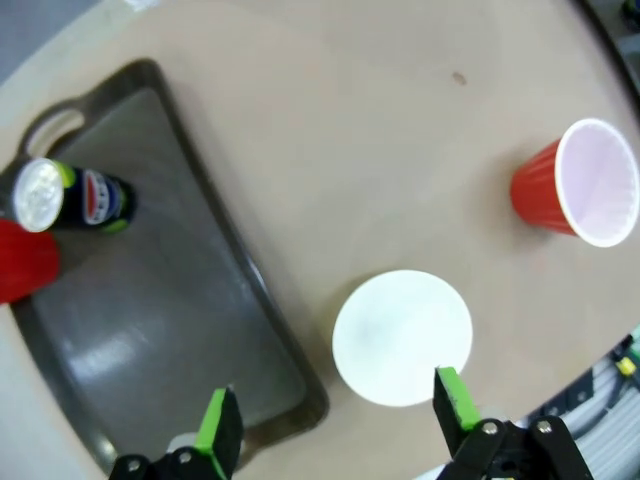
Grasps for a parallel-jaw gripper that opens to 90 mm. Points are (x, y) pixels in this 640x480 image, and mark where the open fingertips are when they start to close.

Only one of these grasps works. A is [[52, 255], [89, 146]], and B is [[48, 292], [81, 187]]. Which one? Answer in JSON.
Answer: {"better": "A", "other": "finger_hits_object"}

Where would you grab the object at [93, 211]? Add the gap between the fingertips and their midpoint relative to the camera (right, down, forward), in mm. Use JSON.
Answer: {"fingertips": [[55, 246], [68, 150]], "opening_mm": 74, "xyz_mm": [-198, -36, 226]}

